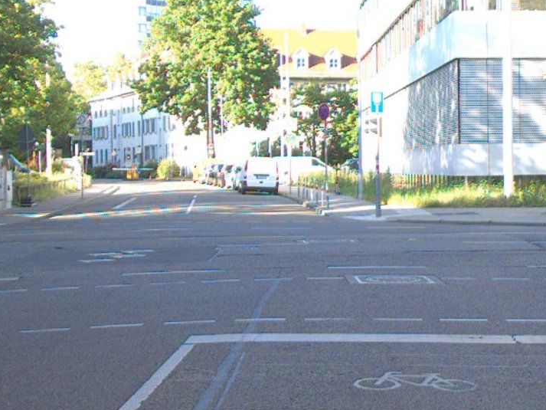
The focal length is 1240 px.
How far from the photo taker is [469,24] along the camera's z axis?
46.3 m

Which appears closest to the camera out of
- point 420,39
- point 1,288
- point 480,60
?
point 1,288

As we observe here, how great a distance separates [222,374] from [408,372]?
4.63 feet

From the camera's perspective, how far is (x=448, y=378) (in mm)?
9203

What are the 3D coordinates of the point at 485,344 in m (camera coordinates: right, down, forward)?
(1.89, 1.19, 10.96)

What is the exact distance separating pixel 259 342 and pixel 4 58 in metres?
37.1

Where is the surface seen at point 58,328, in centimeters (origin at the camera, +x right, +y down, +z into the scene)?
(-215, 119, 1298)

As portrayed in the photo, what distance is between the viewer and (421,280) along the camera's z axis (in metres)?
16.2

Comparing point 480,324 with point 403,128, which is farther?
point 403,128

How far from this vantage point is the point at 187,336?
1163 cm

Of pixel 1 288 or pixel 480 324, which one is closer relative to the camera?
pixel 480 324

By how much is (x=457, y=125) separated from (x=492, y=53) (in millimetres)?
2969

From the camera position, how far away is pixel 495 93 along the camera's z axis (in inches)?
1830

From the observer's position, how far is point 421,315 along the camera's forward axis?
1278 centimetres

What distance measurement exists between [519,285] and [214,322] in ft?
15.9

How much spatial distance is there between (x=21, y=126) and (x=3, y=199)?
14021 millimetres

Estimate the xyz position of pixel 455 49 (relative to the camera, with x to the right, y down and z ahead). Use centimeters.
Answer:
(685, -560, 4615)

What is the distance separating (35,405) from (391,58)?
211 feet

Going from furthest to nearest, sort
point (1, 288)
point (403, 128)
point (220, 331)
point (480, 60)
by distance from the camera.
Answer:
point (403, 128) > point (480, 60) > point (1, 288) > point (220, 331)

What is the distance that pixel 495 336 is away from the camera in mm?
11418

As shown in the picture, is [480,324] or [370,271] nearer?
[480,324]

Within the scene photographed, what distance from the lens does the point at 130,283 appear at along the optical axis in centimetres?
1726

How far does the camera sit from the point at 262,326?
39.9 feet
